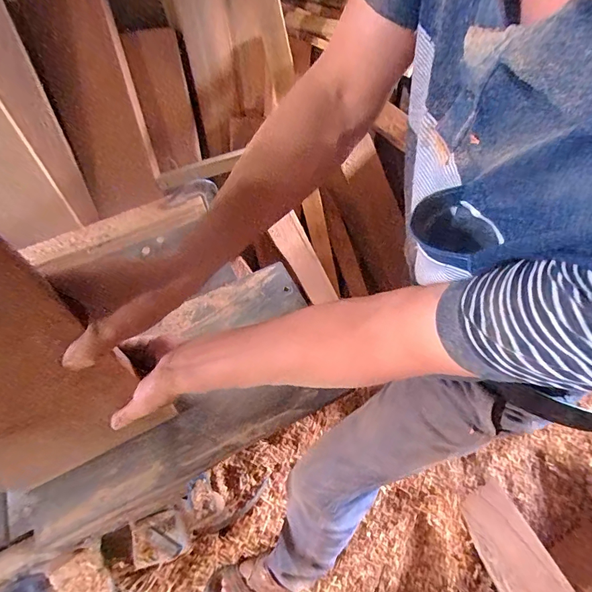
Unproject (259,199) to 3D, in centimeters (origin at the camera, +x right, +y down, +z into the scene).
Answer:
(-3.6, -9.6, 38.4)

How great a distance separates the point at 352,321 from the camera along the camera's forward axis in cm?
34.6

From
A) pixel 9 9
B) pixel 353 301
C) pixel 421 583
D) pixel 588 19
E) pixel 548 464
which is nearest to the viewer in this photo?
pixel 588 19

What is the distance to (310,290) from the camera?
3.287 feet

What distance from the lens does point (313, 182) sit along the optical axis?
1.271 feet

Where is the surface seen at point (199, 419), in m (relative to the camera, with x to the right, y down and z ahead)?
(-0.142, 0.181, 0.568)

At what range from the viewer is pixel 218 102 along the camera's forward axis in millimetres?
897

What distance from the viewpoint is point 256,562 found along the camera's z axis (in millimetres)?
890

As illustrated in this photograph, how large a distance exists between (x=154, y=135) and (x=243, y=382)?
708mm

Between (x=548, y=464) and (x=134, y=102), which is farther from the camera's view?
(x=548, y=464)

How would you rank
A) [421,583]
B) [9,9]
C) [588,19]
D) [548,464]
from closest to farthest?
[588,19]
[9,9]
[421,583]
[548,464]

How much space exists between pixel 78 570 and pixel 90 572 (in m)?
0.02

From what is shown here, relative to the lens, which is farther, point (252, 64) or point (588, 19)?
point (252, 64)

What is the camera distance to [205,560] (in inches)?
35.90

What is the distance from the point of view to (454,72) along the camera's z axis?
10.54 inches

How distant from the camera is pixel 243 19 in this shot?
2.795 feet

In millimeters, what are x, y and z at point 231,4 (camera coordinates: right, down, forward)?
(-139, -626, 836)

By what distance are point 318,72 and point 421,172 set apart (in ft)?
0.44

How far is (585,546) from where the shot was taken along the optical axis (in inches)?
36.74

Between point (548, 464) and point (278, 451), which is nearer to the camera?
point (278, 451)

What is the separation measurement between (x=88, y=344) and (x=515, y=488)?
1181 millimetres

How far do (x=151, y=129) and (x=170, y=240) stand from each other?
311 millimetres

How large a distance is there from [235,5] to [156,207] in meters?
0.49
